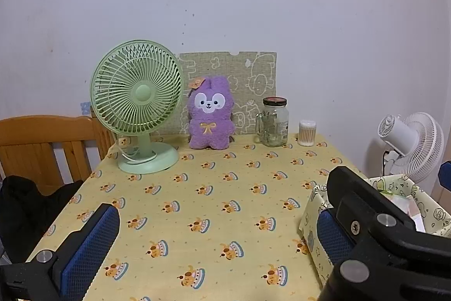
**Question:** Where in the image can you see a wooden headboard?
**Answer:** (32, 146)

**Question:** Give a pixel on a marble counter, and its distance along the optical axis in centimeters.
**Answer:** I don't see a marble counter.

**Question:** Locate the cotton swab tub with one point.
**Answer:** (307, 133)

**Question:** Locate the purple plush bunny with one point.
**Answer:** (211, 117)

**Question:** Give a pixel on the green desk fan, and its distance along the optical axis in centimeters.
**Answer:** (140, 103), 49.4 centimetres

